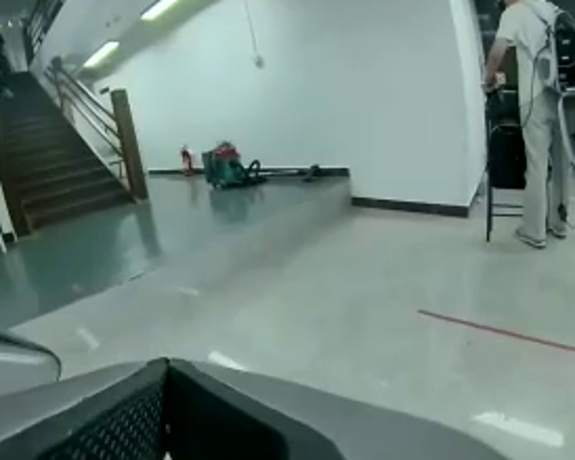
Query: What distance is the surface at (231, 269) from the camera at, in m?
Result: around 1.94 meters
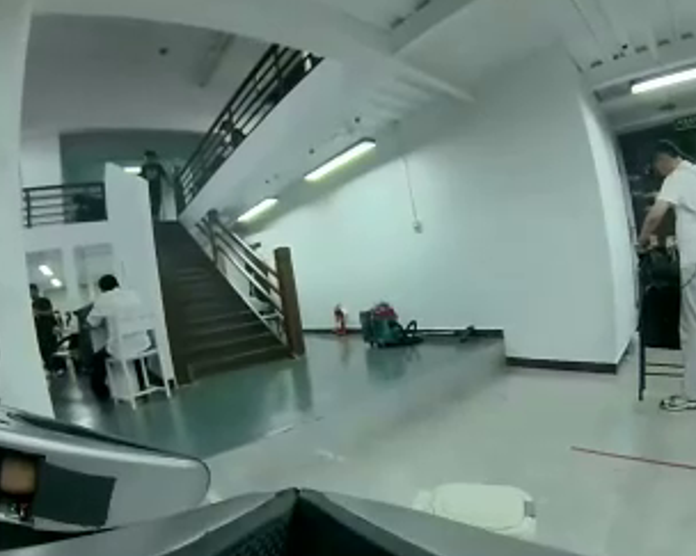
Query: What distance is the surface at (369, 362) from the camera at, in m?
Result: around 2.99 meters
